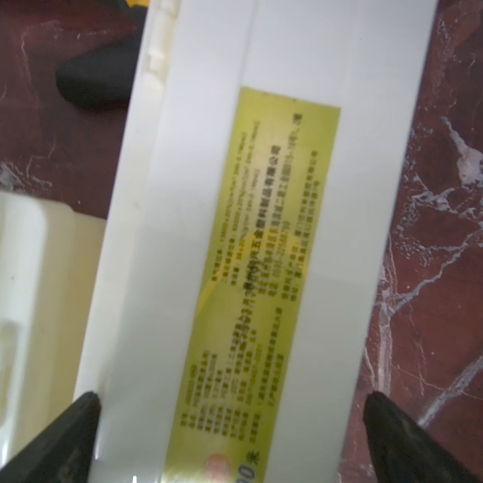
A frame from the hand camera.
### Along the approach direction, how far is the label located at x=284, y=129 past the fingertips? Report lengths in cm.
The label located at x=284, y=129 is 2.6 centimetres ahead.

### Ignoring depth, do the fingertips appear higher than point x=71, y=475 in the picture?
Yes.

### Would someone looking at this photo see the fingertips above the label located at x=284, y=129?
No.

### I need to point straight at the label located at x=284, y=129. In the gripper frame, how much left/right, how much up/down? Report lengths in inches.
Shift 0.6 inches right and 3.1 inches up.

